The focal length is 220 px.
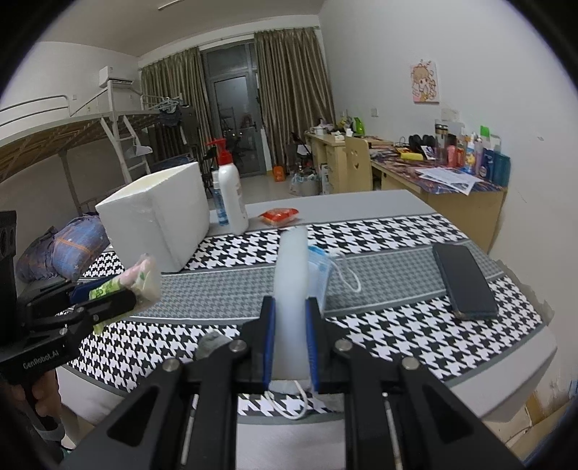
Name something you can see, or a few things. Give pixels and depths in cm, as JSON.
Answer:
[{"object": "black phone", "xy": [464, 282], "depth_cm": 23.7}, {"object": "red snack packet", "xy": [280, 216], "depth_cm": 45.2}, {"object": "white foam roll", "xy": [291, 289], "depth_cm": 12.1}, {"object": "white pump bottle", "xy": [231, 195], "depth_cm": 41.1}]

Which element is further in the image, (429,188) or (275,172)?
(275,172)

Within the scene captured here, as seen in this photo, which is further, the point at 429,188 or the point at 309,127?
the point at 309,127

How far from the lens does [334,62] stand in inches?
96.43

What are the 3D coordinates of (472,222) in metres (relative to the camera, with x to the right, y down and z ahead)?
(0.770, -0.098, 0.691)

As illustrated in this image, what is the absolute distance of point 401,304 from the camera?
24.9 cm

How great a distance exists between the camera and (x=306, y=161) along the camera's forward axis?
3035 mm

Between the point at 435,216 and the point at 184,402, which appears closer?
the point at 184,402

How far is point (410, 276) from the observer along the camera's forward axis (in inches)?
11.31

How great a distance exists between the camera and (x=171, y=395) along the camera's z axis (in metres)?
0.049

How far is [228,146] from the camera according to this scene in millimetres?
3652

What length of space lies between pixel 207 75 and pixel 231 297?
4224mm

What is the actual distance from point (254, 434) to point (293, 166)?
3.547 meters

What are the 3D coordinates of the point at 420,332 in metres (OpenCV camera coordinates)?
(0.150, 0.099, 0.208)

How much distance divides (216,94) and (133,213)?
3.991 m

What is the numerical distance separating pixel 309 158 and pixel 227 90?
2.024m

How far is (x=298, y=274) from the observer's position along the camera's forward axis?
13.0 cm

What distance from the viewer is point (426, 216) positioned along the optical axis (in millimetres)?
435
